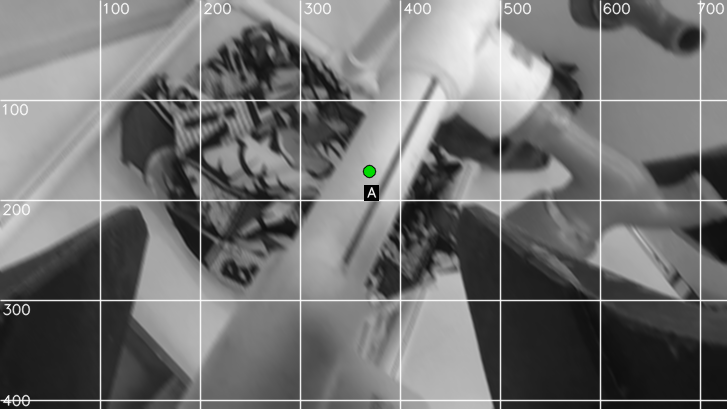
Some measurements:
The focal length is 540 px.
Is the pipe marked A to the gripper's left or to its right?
right
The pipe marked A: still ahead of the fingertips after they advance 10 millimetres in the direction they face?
yes
